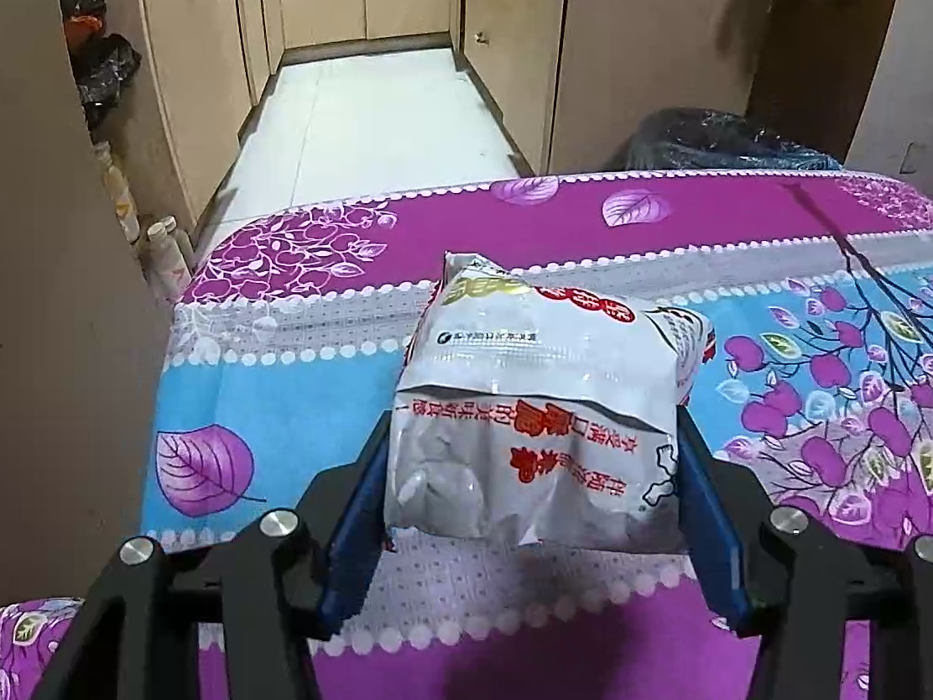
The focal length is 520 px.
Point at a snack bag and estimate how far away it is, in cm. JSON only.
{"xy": [533, 411], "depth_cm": 9.5}
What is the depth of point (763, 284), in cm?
25.5
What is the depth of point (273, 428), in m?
0.170
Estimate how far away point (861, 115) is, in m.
0.868
